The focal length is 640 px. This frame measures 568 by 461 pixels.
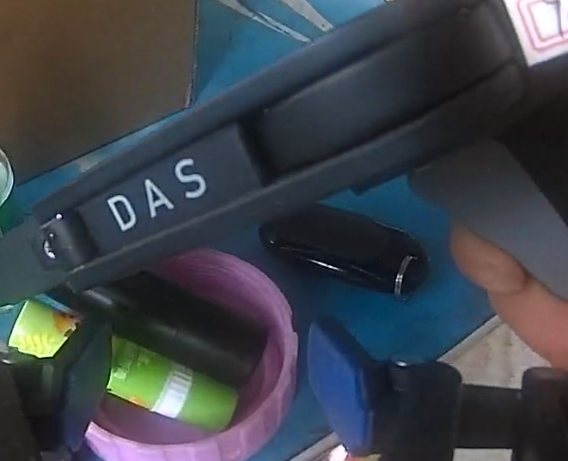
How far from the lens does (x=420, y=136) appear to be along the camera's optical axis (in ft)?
0.290

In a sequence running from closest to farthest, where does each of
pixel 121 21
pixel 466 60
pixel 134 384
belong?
pixel 466 60, pixel 134 384, pixel 121 21

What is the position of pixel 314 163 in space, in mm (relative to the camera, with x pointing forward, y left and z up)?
(94, -5, 10)

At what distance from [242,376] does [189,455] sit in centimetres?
3.0

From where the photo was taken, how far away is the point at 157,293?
0.185m

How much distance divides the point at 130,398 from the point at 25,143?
0.121m

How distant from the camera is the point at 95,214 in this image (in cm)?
11.0

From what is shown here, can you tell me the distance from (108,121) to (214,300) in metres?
0.104

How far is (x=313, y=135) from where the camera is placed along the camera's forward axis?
0.092 meters

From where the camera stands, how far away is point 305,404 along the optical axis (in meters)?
0.207

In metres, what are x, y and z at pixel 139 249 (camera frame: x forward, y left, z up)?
(0.109, 0.025, -0.003)

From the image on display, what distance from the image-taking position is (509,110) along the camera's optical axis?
86 mm

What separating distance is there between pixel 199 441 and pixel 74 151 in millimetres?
146

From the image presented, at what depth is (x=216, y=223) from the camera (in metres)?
0.101

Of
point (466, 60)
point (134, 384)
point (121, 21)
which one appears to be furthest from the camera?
point (121, 21)

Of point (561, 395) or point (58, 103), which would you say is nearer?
point (561, 395)

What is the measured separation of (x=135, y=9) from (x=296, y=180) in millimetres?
170

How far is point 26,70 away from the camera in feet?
0.711

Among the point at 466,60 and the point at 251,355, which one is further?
the point at 251,355

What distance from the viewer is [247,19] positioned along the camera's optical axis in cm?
35.5

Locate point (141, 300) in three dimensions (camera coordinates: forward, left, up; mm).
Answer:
(182, 41, -21)

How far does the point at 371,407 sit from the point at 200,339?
9.7cm
